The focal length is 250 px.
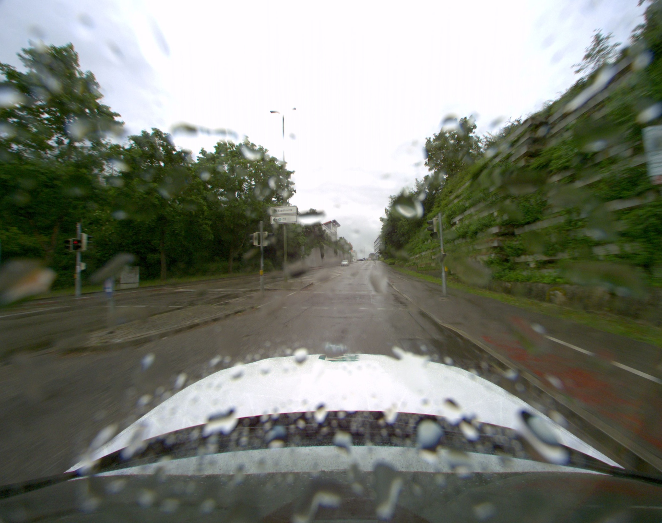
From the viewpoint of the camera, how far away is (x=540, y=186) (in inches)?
382

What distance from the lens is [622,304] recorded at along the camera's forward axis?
17.5 feet

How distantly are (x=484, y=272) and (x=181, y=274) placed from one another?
25.9 m

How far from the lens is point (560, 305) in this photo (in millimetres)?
6563

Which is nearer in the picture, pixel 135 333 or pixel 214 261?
pixel 135 333

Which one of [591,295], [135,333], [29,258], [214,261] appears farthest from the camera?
[214,261]

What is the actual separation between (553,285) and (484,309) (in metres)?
2.18

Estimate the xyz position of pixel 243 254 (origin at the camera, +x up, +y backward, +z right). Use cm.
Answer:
(66, -3140, -1169)

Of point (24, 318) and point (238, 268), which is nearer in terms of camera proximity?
point (24, 318)

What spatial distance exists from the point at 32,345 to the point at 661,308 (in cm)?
1198

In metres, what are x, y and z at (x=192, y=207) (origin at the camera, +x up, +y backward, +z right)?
(3.62, -17.38, -10.01)

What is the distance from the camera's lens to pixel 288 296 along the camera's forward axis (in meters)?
10.8

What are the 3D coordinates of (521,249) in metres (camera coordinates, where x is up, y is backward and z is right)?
(0.41, -9.79, 7.36)

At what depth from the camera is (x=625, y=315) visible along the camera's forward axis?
5137 millimetres

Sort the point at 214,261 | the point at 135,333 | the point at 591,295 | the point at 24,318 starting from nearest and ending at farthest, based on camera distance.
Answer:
the point at 135,333
the point at 591,295
the point at 24,318
the point at 214,261

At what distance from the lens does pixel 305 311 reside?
293 inches

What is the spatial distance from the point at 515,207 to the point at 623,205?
12.4ft

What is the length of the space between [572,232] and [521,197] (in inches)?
117

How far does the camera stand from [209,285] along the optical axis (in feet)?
57.1

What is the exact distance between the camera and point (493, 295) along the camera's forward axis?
8976 mm

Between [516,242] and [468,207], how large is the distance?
214 inches

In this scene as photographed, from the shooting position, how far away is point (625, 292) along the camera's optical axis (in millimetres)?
5298

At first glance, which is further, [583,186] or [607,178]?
[583,186]
